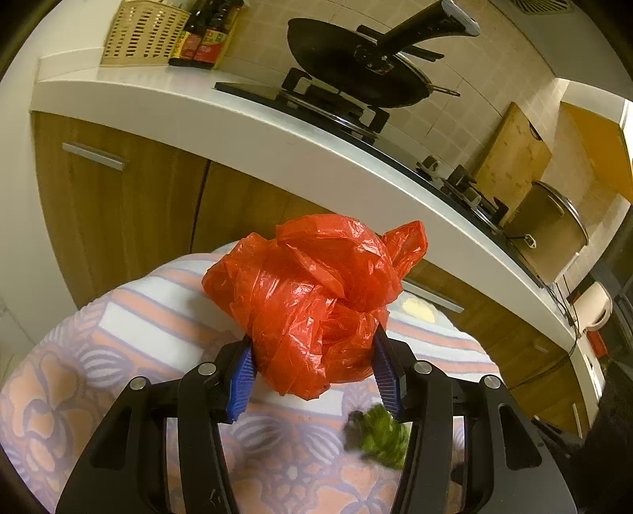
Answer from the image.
Which is the far one, pixel column 400, row 138 or pixel column 327, row 68? Use a full sentence.
Comparing pixel column 400, row 138 with pixel column 327, row 68, the object at greater depth is pixel column 400, row 138.
Tell me the distance from the camera to pixel column 307, row 249. A rough figure will do. Use a full sentence.
The distance between the camera and pixel column 307, row 249 comes out to 0.09 meters.
What distance is pixel column 287, row 373 from the camera at? A rough figure will do. Use a full sentence.
In camera coordinates, pixel column 287, row 373 has a depth of 0.09 meters.
Identify the one closer to the camera: pixel column 308, row 386 or pixel column 262, row 101. Use a full sentence.
Between pixel column 308, row 386 and pixel column 262, row 101, the one more in the foreground is pixel column 308, row 386.
How far from the camera would you say pixel column 428, row 314 is? A rough figure will do. Use a full sentence.
The estimated depth of pixel column 428, row 314 from the camera is 0.27 meters.
How far is it from pixel column 287, row 373 over to pixel column 327, row 68? A rough figure will do. Use a full sentence.
Pixel column 287, row 373 and pixel column 327, row 68 sit about 0.42 meters from each other.
